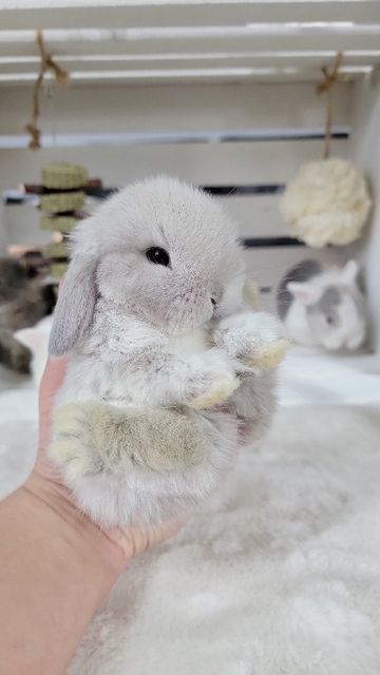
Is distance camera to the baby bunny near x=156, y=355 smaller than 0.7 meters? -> yep
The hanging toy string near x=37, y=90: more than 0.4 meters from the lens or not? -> yep
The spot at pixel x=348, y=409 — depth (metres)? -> The depth is 0.689 meters.
